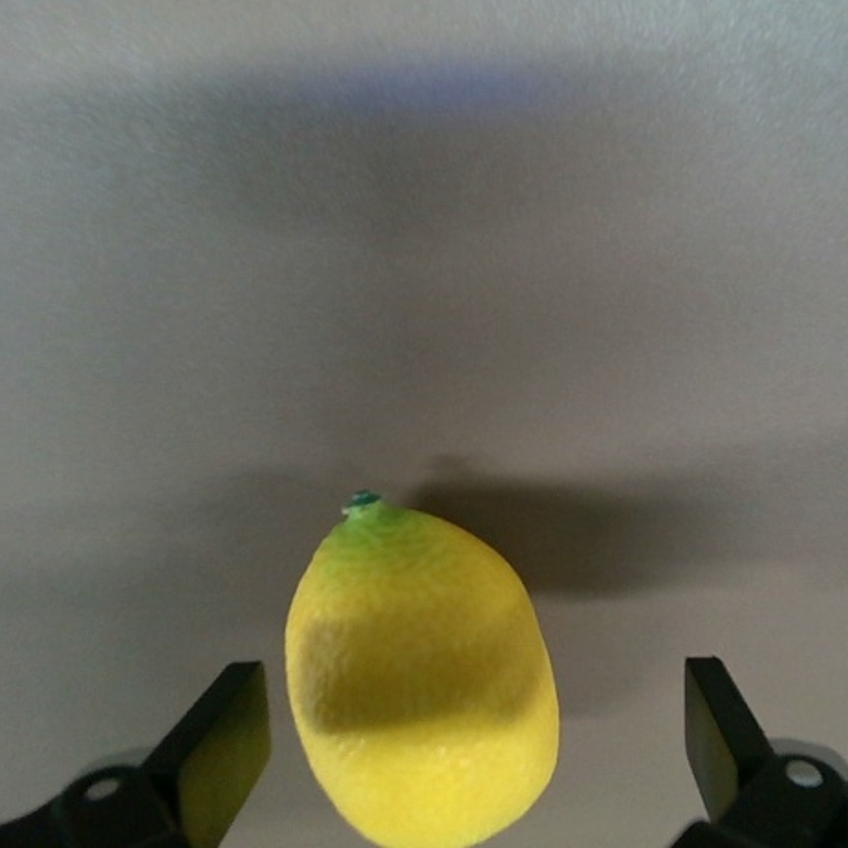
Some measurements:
Prompt: From the tips of the fingers, how far is it to the small bright-yellow dimpled lemon near column 420, row 685? A rough figure will do.
Response: Right now, the small bright-yellow dimpled lemon near column 420, row 685 is 1 inch from the gripper tips.

